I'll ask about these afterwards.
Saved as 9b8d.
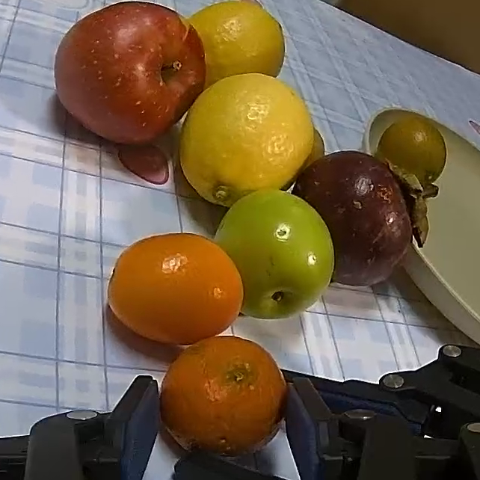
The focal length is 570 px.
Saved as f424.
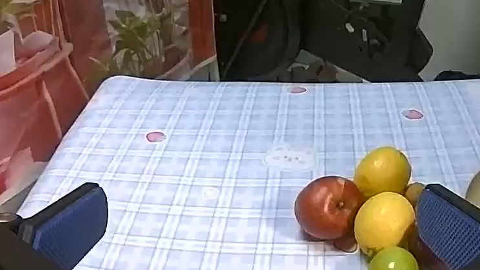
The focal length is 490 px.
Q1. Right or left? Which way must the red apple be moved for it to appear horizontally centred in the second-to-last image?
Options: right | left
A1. right

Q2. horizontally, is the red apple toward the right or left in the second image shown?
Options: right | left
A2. right

